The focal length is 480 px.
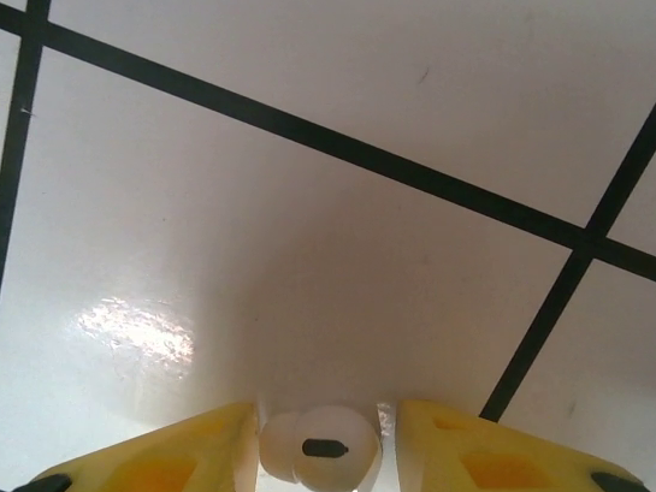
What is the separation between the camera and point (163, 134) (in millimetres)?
80

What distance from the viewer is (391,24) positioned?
7.4 cm

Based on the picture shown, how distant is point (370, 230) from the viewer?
0.08 metres

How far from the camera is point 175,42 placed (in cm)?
7.6

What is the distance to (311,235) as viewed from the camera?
0.275ft

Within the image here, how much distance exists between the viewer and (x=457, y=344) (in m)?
0.09

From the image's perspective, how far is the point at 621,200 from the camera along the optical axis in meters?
0.08

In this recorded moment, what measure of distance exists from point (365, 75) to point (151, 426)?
8.0cm

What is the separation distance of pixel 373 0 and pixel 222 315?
0.196 ft

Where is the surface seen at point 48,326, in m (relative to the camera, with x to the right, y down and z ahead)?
(-0.055, 0.016, 0.092)

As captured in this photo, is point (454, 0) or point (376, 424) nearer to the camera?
point (454, 0)

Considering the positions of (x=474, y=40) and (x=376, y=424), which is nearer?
(x=474, y=40)

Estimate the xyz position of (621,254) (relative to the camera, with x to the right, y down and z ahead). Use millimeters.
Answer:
(50, 1, 81)

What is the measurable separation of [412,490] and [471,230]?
0.04 meters

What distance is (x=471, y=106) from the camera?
76mm

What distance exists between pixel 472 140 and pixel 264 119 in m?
0.03

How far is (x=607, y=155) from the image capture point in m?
0.08

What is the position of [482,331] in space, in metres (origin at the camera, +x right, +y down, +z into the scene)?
(0.028, 0.016, 0.087)

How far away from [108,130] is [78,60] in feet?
0.04

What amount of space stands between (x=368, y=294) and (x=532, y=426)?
1.64 inches
